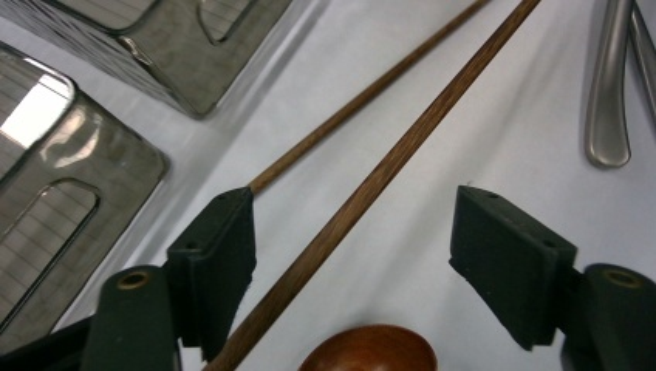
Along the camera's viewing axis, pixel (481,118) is 19.4 centimetres out.
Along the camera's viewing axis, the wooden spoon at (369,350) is 15.2 centimetres out.
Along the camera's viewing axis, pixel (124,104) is 21.6 centimetres out.
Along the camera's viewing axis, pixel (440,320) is 16.5 centimetres out.
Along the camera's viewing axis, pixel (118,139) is 15.5 centimetres out.
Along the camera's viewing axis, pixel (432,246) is 17.5 centimetres out.
